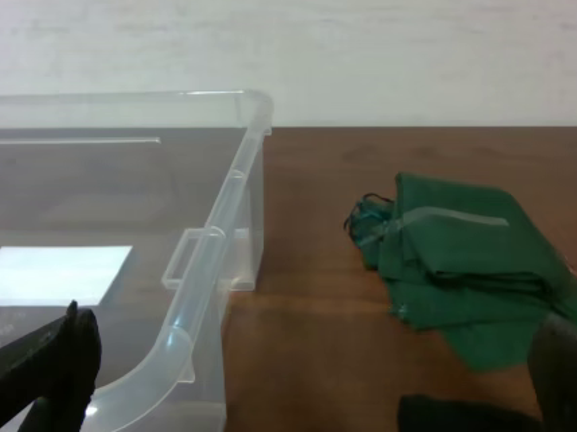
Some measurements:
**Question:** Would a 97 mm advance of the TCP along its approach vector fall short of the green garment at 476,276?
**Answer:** Yes

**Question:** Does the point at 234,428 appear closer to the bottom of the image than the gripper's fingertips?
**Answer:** Yes.

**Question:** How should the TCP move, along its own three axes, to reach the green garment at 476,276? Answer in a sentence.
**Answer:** It's 107 mm to the right, 102 mm down and 167 mm forward in the gripper's frame.

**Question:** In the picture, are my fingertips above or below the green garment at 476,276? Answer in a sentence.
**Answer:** The fingertips appear below the green garment at 476,276 in the picture.

